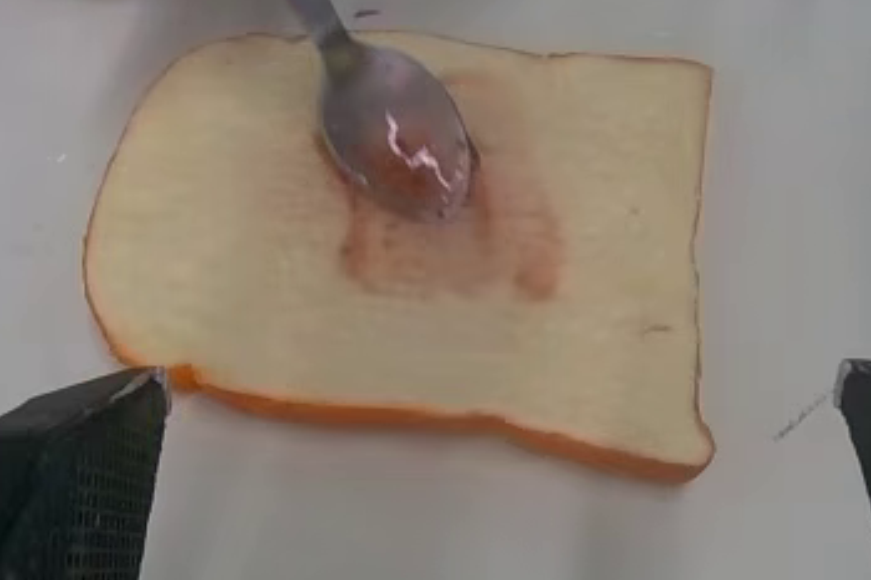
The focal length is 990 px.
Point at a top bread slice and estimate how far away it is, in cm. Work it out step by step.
Position in the image: (533, 317)
Endpoints: (93, 214), (695, 272)
Size in pixels = sqrt((695 - 93)^2 + (272 - 214)^2) = 605 px
Physical size: about 14.4 cm
Distance from the camera = focal length * physical size / size in pixels = 990 * 14.4 / 605 = 23.6 cm
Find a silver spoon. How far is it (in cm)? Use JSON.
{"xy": [394, 135], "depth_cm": 22.5}
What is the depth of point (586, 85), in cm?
25.3
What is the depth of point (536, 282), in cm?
22.2
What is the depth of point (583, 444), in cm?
20.5
